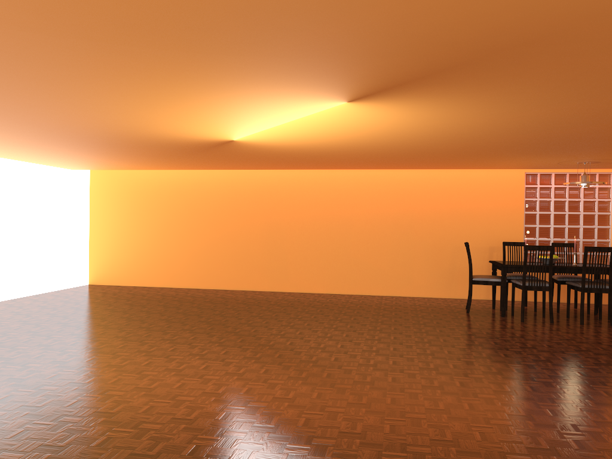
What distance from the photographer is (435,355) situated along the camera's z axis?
404 cm

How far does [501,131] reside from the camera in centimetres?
403

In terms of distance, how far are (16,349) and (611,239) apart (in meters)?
6.84

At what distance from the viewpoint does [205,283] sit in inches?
308

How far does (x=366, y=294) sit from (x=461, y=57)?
17.7ft

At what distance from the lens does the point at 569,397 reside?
3.08 m

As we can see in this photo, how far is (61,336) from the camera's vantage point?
4.47 metres

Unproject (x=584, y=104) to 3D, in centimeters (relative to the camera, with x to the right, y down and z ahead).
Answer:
(164, -74, 311)

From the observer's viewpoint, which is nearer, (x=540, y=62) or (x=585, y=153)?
(x=540, y=62)

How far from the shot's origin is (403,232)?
733 centimetres

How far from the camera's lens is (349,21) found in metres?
1.90

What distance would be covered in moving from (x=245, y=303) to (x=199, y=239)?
175cm

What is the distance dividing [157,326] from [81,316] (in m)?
1.00

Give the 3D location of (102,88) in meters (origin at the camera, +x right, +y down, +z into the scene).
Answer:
(-1.12, -0.78, 2.91)

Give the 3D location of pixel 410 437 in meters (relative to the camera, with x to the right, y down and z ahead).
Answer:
(0.49, 0.97, 2.47)

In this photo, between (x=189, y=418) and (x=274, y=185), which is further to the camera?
(x=274, y=185)

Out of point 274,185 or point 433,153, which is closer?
point 433,153

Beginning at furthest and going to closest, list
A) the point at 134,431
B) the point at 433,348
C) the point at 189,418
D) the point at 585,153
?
1. the point at 585,153
2. the point at 433,348
3. the point at 189,418
4. the point at 134,431

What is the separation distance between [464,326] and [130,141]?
3650 mm

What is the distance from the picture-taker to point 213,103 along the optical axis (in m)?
3.23

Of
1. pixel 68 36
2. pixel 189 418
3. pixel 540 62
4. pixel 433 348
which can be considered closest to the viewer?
pixel 68 36

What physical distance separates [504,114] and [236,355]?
2518mm

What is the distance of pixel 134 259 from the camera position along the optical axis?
8010 millimetres
